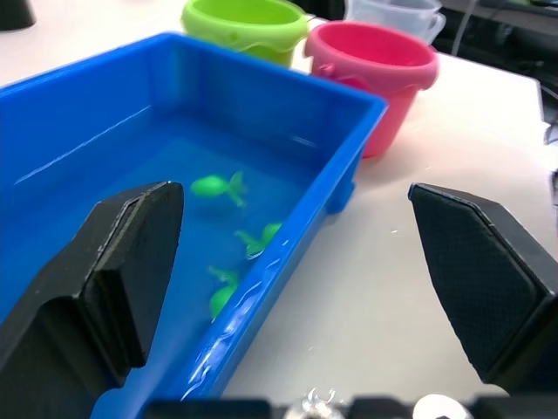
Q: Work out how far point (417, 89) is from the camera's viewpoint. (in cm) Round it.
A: Depth: 28 cm.
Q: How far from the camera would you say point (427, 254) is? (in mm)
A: 91 mm, roughly.
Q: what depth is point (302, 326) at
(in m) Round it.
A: Around 0.20 m.
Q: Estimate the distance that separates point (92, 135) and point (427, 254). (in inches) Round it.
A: Approximately 10 in.
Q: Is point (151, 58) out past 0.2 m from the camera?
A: yep
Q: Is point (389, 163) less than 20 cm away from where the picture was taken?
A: nope
